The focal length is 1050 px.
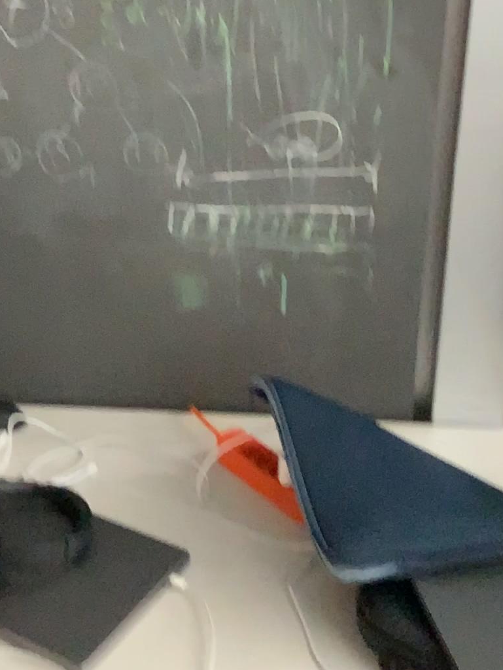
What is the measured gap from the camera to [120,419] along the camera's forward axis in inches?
62.1

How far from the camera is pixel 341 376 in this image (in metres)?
1.59

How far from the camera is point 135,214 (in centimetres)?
148

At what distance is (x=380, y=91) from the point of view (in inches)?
54.4

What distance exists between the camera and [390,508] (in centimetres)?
117

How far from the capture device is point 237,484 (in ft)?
4.66

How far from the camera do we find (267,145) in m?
1.42

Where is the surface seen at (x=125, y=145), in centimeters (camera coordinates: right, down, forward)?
(-17, -26, 143)

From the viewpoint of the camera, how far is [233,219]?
1477mm

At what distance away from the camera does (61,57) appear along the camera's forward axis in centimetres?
138

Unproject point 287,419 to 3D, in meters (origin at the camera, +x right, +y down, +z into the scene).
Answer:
(0.04, 0.10, 1.28)

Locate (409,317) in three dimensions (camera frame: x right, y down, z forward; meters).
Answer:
(0.23, -0.03, 1.54)
